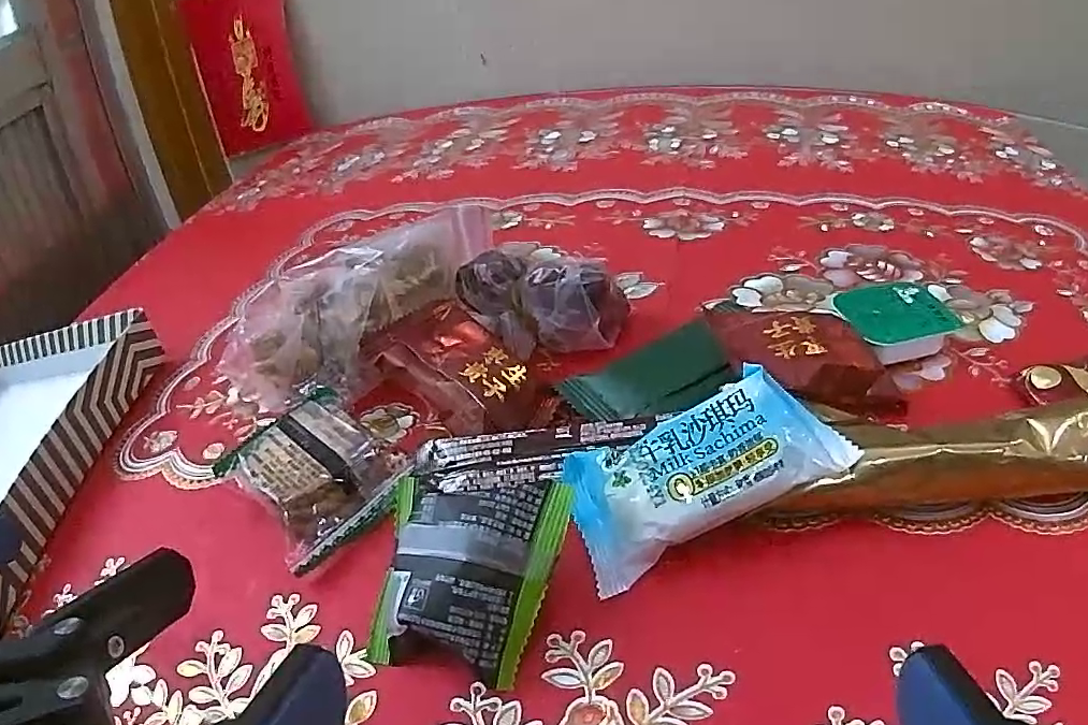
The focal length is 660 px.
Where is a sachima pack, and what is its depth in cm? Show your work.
Position in the image: (701, 462)
Edges: (580, 533), (810, 410)
Size in the image = √((810 - 580)² + (533 - 410)²) = 261 px
Physical size ≈ 8.1 cm
Distance from the camera = focal length · physical size / size in the image = 660 · 8.1 / 261 = 20.5 cm
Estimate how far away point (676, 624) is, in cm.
19.2
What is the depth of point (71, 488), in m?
0.252
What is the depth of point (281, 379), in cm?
25.9
